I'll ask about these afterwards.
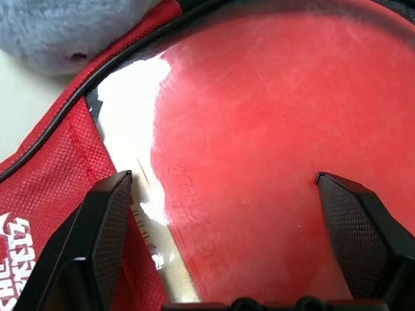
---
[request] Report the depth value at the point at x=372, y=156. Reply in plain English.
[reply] 143 mm, roughly.
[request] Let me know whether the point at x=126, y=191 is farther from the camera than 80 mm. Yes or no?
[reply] Yes
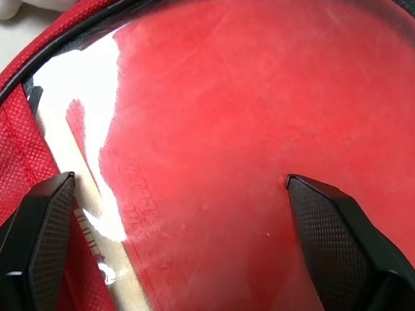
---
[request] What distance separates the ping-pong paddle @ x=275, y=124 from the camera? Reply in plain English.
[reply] Close to 153 mm.
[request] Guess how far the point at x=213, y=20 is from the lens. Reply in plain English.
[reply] It's 152 mm away.
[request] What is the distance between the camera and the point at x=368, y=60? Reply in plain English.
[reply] Around 160 mm.
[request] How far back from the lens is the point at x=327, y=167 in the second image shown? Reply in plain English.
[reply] Depth: 154 mm.
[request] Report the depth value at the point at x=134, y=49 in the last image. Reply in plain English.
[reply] It's roughly 147 mm from the lens.
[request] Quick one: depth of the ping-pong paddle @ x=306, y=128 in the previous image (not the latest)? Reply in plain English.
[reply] Approximately 147 mm.
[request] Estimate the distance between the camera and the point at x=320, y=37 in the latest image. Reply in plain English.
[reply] It's about 158 mm away.
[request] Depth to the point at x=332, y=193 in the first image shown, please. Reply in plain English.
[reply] About 131 mm from the camera.
